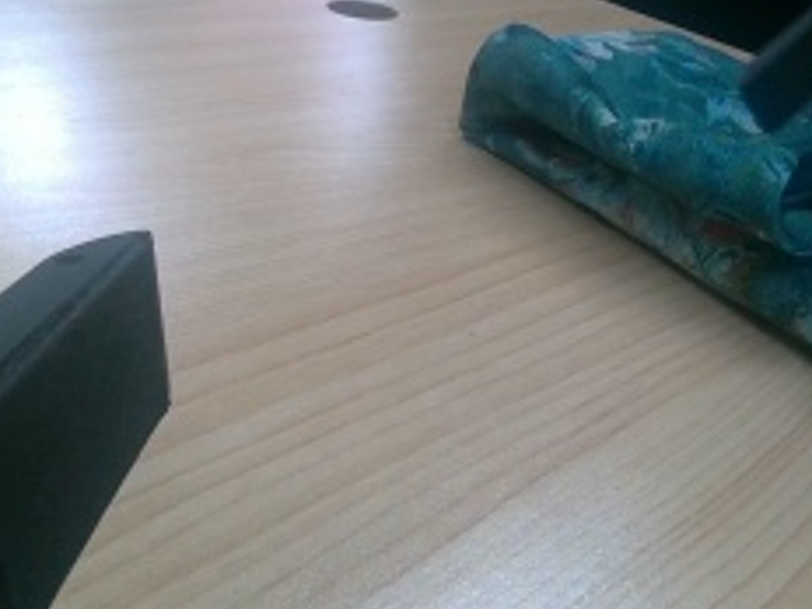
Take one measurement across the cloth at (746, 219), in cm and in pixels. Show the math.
Real span ≈ 6.5 cm
Opposite edges: (714, 292), (792, 121)
Apparent span = √((792 − 714)² + (292 − 121)²) = 188 px
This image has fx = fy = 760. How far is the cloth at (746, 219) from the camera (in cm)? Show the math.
Distance from the camera = focal length × real span / apparent span = 760 × 6.5 / 188 = 26.3 cm
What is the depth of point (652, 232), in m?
0.266
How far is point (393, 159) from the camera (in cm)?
31.3
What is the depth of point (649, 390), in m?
0.204
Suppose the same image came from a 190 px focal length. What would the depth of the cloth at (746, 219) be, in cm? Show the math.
Distance from the camera = focal length × real span / apparent span = 190 × 6.5 / 188 = 6.6 cm
